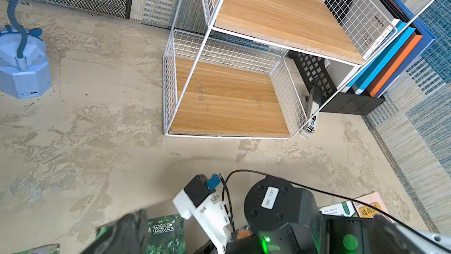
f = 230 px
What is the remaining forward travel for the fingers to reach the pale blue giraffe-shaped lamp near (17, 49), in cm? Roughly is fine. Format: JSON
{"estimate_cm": 25}
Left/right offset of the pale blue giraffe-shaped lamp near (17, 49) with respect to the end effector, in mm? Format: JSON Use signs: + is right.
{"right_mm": -328}
